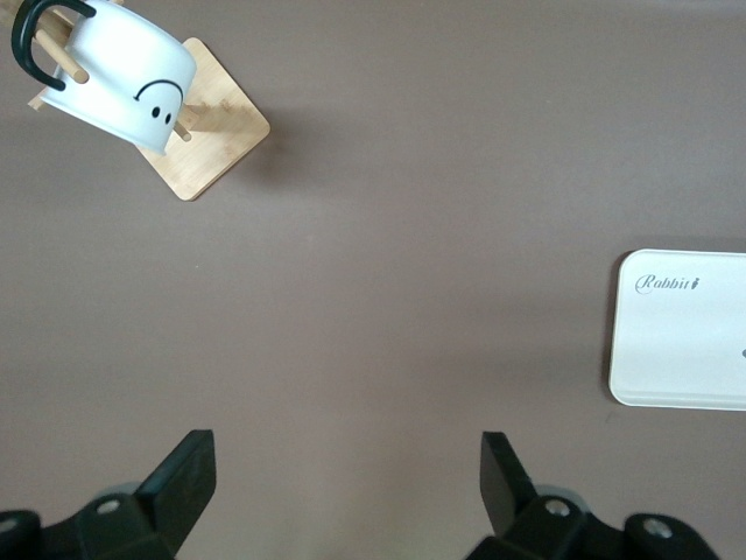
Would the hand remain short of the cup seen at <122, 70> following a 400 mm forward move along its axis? No
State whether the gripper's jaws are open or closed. Open
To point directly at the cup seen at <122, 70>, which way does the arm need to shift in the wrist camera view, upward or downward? Up
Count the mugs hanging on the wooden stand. One
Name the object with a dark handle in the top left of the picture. A white mug
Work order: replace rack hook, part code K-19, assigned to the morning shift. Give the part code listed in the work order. The part code is K-19.
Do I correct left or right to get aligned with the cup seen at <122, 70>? Left
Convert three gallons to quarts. 12 quarts
